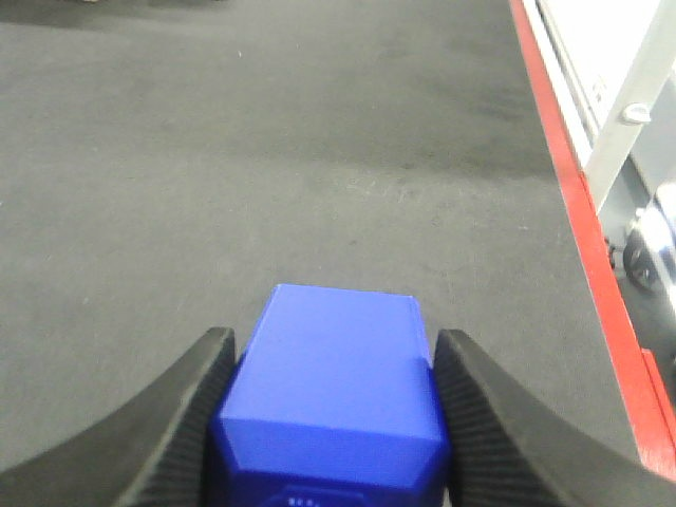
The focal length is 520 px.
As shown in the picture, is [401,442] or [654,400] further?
[654,400]

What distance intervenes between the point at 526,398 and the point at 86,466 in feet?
0.229

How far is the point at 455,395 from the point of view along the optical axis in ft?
0.323

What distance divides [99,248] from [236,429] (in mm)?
480

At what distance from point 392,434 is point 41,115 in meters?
0.736

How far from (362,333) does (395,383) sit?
0.023 metres

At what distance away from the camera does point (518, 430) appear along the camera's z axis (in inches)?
3.10

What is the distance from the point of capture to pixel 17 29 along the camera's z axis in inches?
33.92

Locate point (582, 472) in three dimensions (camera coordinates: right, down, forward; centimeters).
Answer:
(3.2, 3.1, 6.8)

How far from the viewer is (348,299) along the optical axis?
0.151 metres

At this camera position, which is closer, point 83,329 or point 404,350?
point 404,350

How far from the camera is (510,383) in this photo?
9.7 centimetres

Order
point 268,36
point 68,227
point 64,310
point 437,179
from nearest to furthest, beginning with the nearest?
point 64,310
point 68,227
point 437,179
point 268,36

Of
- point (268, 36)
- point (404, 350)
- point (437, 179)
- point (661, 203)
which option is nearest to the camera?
point (404, 350)

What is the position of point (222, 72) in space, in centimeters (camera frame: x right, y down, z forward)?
(-17.4, -24.8, 79.4)

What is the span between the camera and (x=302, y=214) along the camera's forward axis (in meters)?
0.571

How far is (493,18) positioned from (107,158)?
29.17 inches

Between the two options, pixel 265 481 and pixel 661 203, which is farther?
pixel 661 203

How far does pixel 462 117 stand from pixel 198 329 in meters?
0.473

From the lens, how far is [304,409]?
96 millimetres

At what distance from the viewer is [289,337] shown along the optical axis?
0.404 ft

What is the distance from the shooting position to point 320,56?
0.847 m

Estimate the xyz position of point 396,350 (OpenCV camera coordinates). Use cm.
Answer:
(1.4, 2.7, 12.1)
